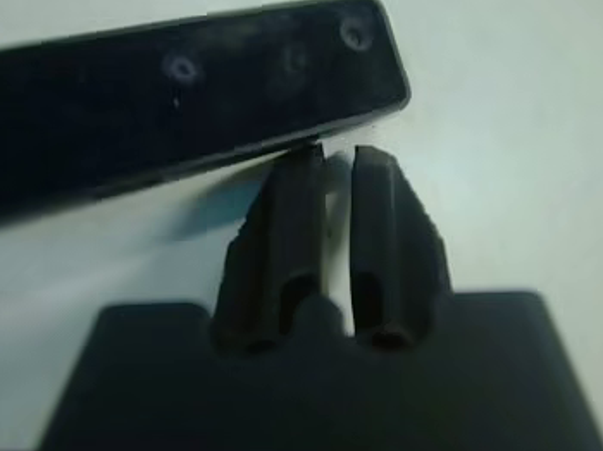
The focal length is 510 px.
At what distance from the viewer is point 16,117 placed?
8.6 centimetres

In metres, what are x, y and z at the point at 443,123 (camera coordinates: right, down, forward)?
(0.036, -0.026, 0.126)

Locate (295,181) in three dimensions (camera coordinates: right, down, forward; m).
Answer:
(-0.001, -0.008, 0.098)

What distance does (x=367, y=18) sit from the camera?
109mm

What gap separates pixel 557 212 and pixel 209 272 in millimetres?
92

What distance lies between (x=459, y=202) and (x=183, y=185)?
6.7 centimetres

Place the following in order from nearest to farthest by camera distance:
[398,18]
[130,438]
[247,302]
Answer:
[130,438] < [247,302] < [398,18]

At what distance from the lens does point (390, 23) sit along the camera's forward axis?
124 millimetres

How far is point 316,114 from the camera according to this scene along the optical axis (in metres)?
0.102

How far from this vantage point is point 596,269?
0.447 ft

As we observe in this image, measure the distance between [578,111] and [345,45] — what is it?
3.00 inches

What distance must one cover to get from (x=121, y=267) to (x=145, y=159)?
0.081 feet

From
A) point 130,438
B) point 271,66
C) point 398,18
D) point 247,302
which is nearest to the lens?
point 130,438

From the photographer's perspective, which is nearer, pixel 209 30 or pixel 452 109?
pixel 209 30

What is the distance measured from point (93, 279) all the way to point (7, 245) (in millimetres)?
16

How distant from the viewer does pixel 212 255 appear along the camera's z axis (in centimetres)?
10.9

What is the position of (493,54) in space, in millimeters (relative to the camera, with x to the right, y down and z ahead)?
(52, -46, 132)

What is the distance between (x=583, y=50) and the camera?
14.0 centimetres

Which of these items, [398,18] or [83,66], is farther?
[398,18]

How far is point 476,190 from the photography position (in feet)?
0.418

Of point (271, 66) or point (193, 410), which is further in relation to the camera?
point (271, 66)

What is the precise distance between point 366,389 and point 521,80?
0.112 meters

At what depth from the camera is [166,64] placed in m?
0.094
